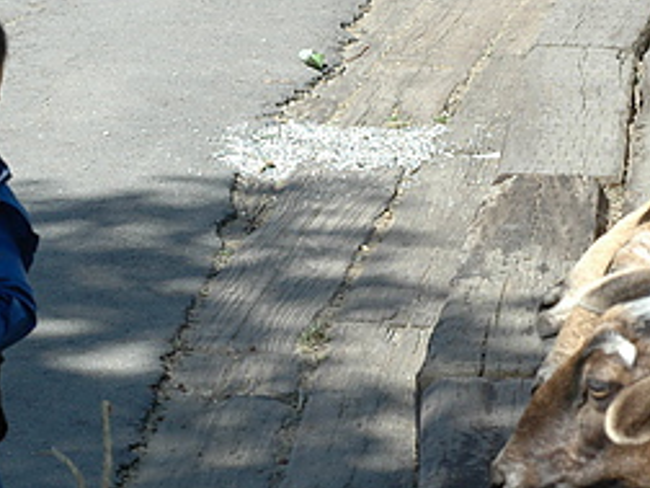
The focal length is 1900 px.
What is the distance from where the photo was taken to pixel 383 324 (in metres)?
4.72

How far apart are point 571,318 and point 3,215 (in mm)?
1017

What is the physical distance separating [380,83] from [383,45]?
0.54 meters

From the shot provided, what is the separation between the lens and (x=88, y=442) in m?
4.19

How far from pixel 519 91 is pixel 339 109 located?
752 millimetres

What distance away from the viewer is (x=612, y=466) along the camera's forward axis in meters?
2.97

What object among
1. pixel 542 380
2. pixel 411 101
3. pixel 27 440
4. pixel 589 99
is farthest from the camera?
pixel 411 101

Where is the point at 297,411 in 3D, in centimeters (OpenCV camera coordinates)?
(-6, 38, 429)

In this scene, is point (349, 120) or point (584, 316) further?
point (349, 120)

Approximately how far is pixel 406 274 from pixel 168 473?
3.94 ft

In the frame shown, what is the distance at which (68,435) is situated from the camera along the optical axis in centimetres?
422

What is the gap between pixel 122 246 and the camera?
17.3ft

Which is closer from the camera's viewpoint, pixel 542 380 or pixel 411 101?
pixel 542 380

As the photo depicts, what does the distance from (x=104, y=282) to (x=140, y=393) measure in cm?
70

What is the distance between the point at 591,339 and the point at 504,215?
1.57 metres

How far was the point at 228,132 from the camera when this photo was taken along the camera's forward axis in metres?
6.16

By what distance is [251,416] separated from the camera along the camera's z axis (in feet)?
14.0

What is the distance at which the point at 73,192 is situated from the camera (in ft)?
18.6

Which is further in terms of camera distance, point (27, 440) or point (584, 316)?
point (27, 440)

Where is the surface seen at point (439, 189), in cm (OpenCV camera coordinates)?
(34, -16, 562)

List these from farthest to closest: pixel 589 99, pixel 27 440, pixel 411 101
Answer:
pixel 411 101, pixel 589 99, pixel 27 440

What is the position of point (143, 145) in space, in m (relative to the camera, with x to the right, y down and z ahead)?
(-0.58, -0.31, 6.04)

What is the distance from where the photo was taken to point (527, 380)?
3.73 metres
